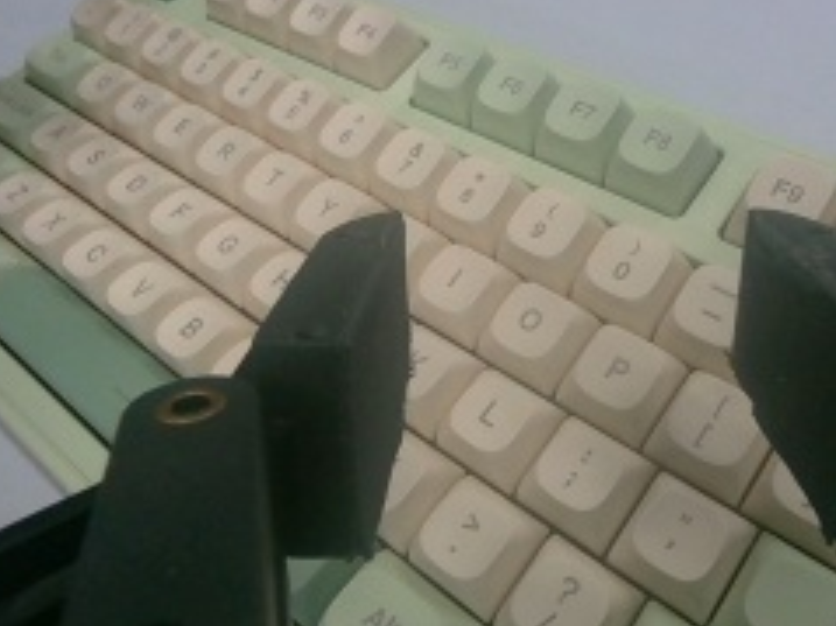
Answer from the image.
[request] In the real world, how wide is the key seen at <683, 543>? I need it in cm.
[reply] 1.6 cm.
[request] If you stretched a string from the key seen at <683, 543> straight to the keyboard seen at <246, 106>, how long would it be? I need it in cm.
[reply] 14.7 cm.
